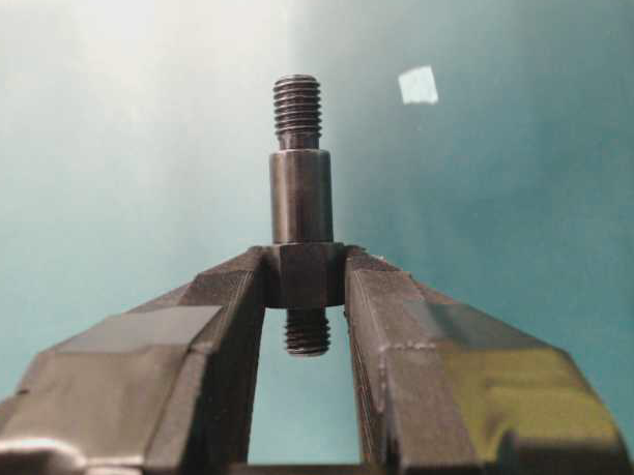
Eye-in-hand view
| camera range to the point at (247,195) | 23.2 cm. |
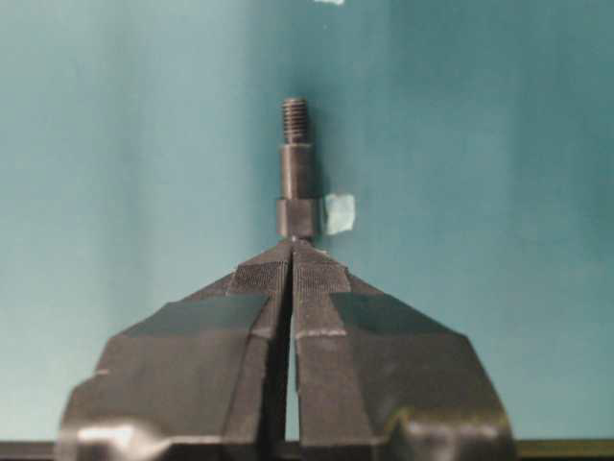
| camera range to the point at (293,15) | 24.4 cm. |
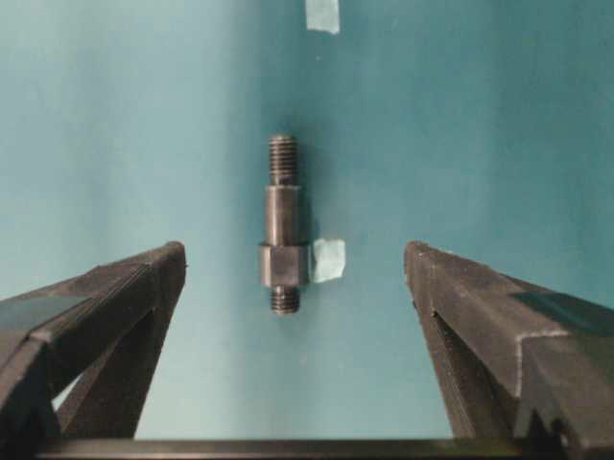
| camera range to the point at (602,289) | 24.3 cm. |
